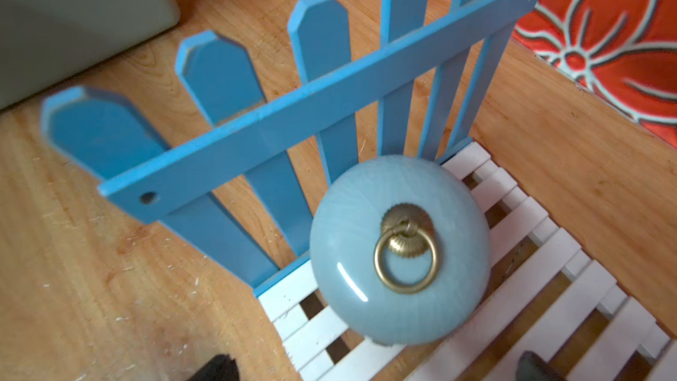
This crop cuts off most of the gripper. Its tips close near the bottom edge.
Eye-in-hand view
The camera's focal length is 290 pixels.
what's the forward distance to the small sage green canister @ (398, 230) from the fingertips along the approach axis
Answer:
About 35 mm.
